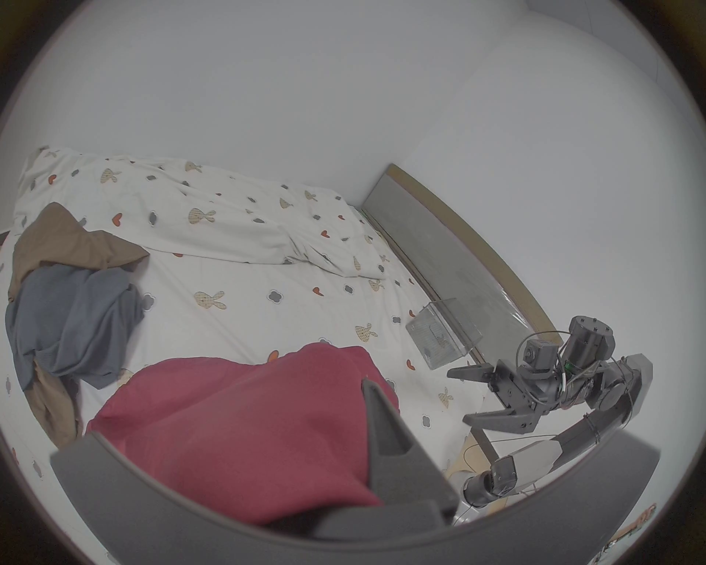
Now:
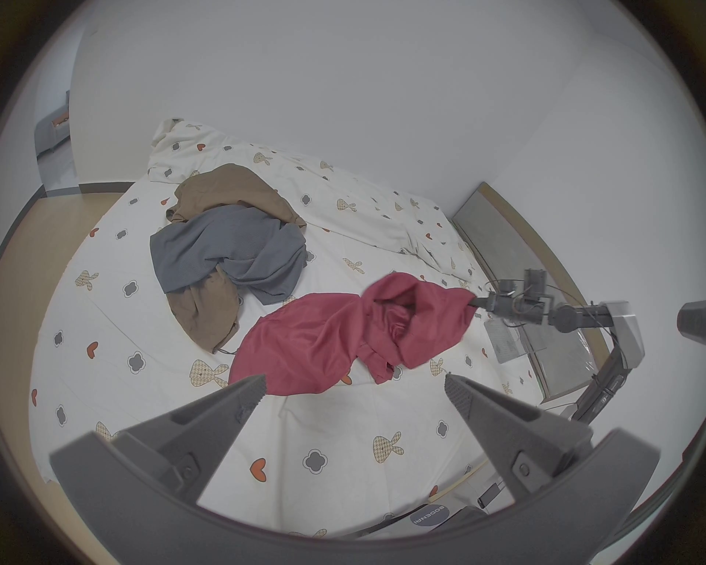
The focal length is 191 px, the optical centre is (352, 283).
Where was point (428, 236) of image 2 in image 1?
[324, 234]
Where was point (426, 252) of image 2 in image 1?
[319, 256]
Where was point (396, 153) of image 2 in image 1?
[281, 138]
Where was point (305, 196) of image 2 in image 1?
[151, 215]
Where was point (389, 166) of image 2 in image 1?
[274, 156]
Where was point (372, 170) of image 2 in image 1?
[253, 162]
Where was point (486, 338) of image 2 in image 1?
[410, 346]
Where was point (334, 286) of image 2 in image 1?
[179, 341]
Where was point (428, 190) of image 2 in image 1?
[327, 179]
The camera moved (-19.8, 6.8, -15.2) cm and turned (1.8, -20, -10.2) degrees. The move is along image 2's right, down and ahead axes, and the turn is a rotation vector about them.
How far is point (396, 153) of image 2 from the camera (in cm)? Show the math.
In image 1: (281, 138)
Lens distortion: too large to triangulate
Depth by eye ≈ 97.4 cm
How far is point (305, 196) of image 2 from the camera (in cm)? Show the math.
In image 1: (151, 215)
Lens distortion: too large to triangulate
Depth by eye ≈ 70.8 cm
